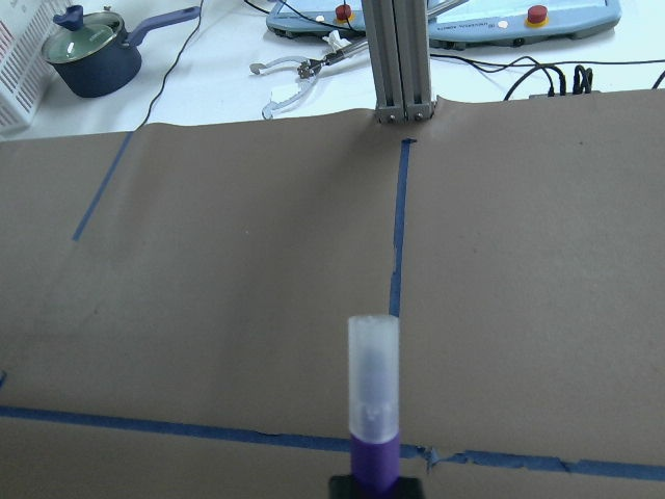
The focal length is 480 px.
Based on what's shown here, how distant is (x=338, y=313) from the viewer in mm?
454

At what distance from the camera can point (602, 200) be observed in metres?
0.464

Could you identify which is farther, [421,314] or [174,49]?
[174,49]

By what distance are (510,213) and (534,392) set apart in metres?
0.179

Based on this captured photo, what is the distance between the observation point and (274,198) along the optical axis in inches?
21.96

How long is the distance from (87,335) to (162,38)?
787 mm

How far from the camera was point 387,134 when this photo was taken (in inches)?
22.74

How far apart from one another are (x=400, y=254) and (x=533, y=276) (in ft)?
0.405

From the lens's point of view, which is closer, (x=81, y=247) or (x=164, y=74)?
(x=81, y=247)

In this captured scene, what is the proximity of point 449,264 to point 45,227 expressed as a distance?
1.662 ft

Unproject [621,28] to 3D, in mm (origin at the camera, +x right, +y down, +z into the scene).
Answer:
(452, -344, 750)

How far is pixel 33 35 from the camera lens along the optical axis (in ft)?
3.230

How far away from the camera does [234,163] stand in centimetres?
60.8

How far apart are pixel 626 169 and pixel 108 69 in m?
0.904

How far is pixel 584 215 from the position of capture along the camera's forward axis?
45.8 cm

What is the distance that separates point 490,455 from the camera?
357 mm

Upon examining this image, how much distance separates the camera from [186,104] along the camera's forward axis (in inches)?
35.26

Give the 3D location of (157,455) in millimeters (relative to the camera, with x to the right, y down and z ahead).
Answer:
(-151, 178, 410)

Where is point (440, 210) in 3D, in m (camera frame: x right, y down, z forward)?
(0.110, -0.039, 0.498)

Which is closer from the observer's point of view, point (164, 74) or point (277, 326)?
point (277, 326)

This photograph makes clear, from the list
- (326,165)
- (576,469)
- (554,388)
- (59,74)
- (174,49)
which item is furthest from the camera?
(174,49)

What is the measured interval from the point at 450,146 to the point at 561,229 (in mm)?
157

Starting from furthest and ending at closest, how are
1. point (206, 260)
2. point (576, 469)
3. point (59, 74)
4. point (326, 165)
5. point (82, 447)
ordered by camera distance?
point (59, 74), point (326, 165), point (206, 260), point (82, 447), point (576, 469)
